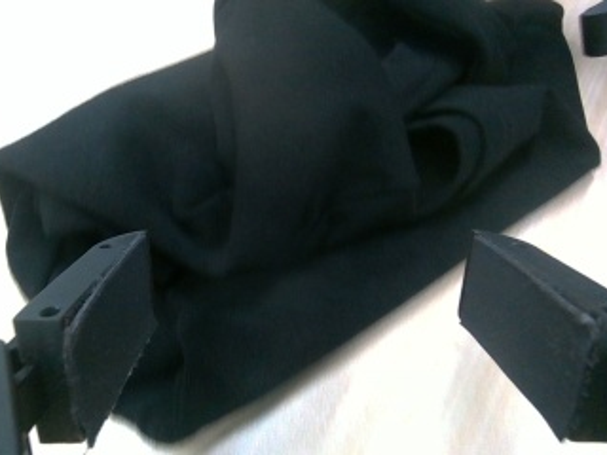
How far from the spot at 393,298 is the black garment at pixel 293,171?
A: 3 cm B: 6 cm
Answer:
B
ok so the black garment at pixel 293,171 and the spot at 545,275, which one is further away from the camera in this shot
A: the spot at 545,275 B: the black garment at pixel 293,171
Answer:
B
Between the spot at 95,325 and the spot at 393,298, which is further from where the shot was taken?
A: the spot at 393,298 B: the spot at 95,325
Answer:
A
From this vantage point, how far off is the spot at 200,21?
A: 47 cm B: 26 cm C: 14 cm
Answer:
B
